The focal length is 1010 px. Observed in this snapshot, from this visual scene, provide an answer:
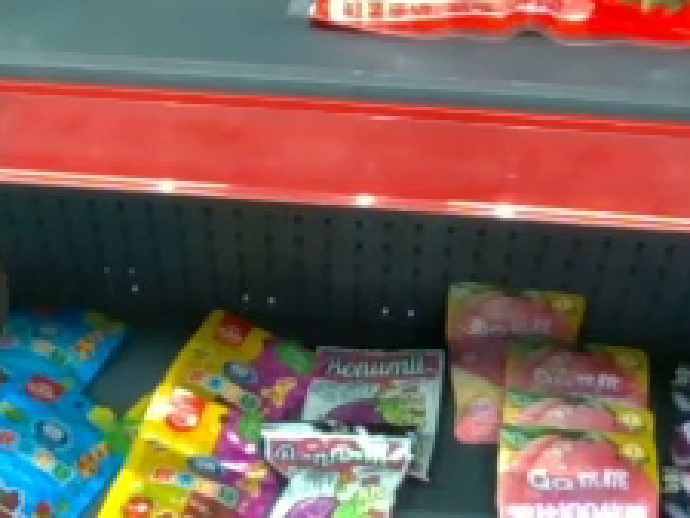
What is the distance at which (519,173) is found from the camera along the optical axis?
377mm

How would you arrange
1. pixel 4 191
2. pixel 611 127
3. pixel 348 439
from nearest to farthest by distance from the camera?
pixel 611 127
pixel 348 439
pixel 4 191

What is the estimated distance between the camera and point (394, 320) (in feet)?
2.793

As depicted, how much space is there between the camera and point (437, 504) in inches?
28.08

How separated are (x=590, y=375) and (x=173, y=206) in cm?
35.5

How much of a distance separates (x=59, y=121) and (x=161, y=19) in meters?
0.065

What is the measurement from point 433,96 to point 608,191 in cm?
7.4

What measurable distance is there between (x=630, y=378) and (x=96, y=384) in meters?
0.417

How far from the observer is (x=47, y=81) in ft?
1.267

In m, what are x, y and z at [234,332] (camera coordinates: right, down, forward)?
(-0.087, 0.062, 0.817)

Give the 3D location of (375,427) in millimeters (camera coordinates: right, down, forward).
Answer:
(25, 126, 737)

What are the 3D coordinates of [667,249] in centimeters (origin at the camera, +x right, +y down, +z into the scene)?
(25.1, -0.5, 78.2)

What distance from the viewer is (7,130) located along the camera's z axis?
15.28 inches

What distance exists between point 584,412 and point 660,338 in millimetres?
131

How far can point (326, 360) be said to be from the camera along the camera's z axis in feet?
2.635

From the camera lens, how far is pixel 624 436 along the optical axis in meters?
0.720

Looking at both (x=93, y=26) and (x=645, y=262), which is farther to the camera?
(x=645, y=262)

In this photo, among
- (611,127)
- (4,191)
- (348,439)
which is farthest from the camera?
(4,191)

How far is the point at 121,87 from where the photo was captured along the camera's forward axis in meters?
0.383

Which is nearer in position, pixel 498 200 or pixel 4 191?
pixel 498 200

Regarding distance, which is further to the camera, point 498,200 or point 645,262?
point 645,262

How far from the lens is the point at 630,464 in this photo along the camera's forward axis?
2.286 feet
